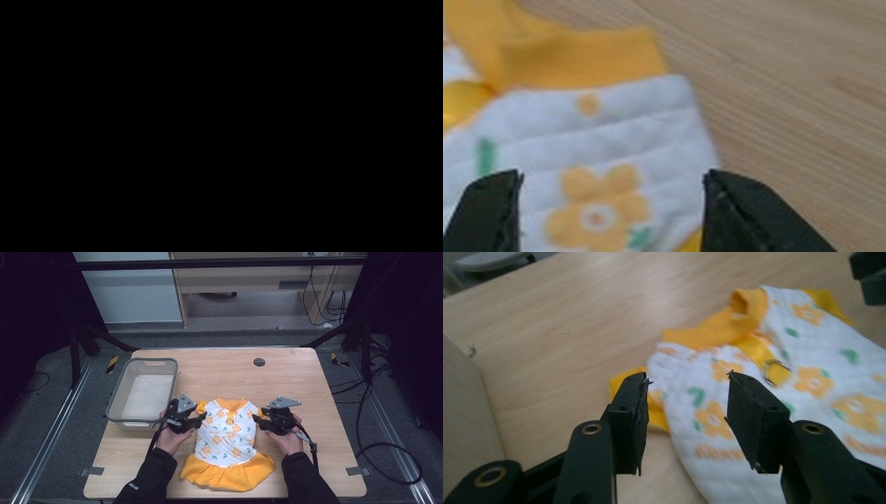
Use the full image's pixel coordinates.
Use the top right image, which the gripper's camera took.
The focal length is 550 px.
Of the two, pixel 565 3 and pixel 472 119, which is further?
pixel 565 3

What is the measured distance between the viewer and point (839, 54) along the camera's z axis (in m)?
0.226

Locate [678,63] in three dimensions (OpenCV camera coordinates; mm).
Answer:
(4, -23, 217)

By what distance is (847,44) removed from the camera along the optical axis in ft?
0.753

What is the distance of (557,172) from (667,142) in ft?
0.106

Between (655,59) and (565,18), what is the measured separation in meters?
0.068

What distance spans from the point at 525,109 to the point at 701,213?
0.192ft

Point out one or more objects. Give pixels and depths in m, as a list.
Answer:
- flowered cloth (600,215): 0.145 m

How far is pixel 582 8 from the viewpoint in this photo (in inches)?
9.30

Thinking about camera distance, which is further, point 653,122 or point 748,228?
point 653,122

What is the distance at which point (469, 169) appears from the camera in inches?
5.92

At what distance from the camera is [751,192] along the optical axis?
0.092 metres

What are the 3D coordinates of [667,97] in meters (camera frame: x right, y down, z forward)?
(0.000, -0.008, 0.164)

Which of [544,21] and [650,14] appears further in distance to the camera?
[650,14]

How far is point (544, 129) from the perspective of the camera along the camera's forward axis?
0.155m

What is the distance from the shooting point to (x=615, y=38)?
0.181m

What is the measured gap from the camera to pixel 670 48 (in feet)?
0.729

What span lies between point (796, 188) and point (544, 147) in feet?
0.267
